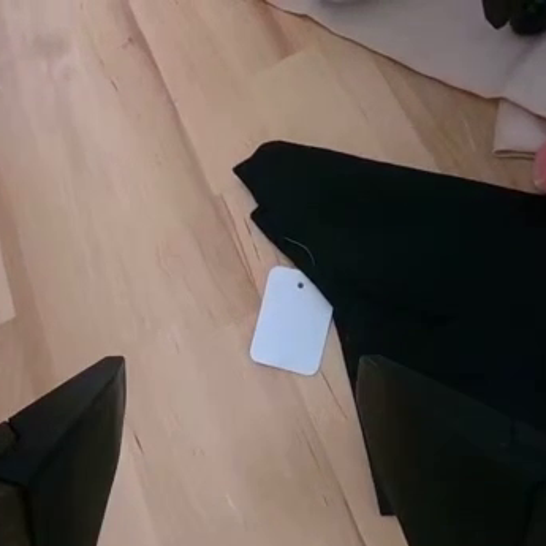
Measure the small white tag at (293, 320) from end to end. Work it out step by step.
Physical size ≈ 5.1 cm
Opposite edges: (282, 369), (305, 273)
Size in the image = sqrt((305 - 282)^2 + (369 - 273)^2) = 99 px
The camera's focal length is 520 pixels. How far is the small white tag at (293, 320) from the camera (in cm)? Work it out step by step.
Depth = focal length * physical size / size in the image = 520 * 5.1 / 99 = 26.8 cm
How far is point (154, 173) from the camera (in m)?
0.316
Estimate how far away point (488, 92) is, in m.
0.264
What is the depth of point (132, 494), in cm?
26.4
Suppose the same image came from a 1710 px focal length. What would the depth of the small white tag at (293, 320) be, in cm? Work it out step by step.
Depth = focal length * physical size / size in the image = 1710 * 5.1 / 99 = 88.1 cm
